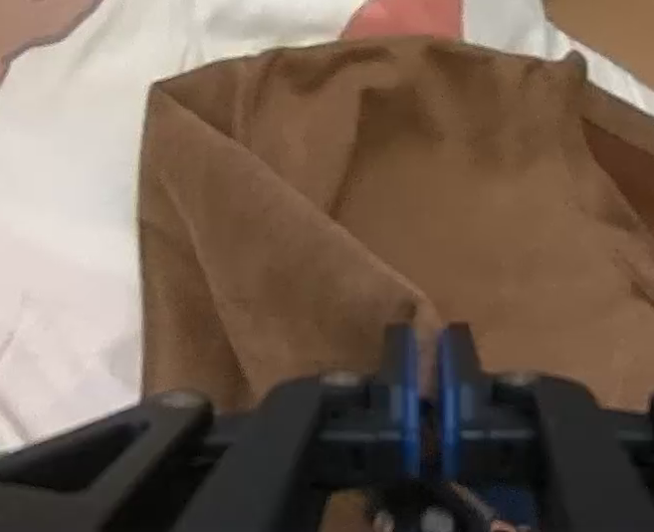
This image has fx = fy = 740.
more distant: the spot at (633, 350) or the spot at (44, 115): The spot at (633, 350).
lens-to-spot at (502, 74) distance: 0.313 m.
camera-to-spot at (153, 213) distance: 0.249 m.
the spot at (382, 65) depth (from camera): 0.280 m.
Euclidean the spot at (633, 350)–the spot at (502, 74): 0.149 m.
the spot at (537, 127) camera distance: 0.337 m.
